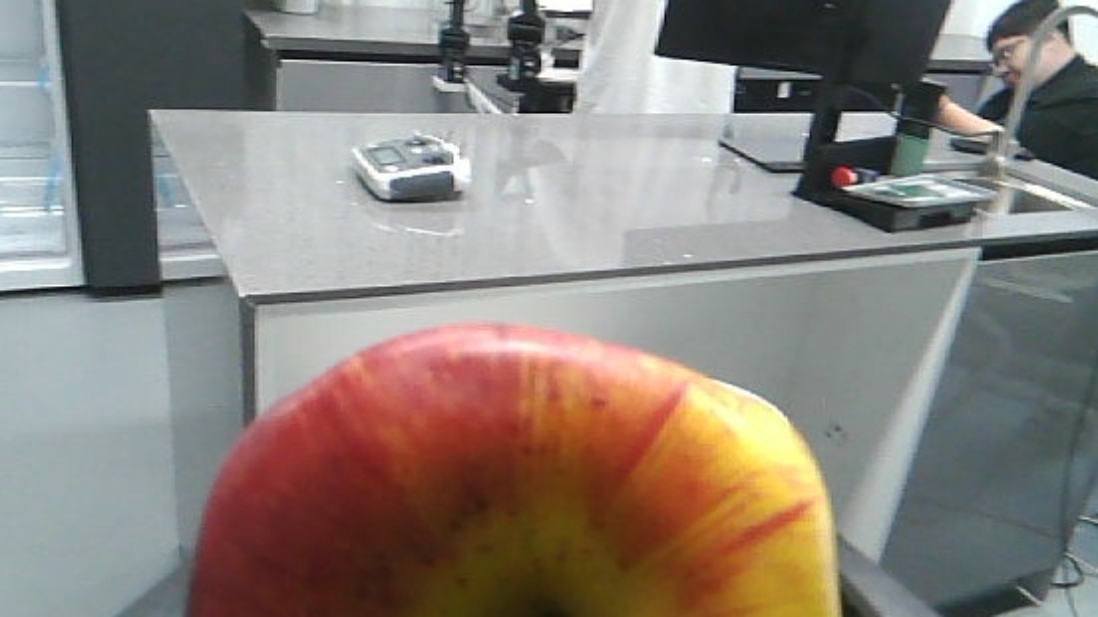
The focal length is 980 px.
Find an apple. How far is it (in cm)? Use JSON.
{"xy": [512, 610], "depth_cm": 9.4}
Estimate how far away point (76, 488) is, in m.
2.231
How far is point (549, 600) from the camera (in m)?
0.095
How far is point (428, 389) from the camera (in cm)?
9.3
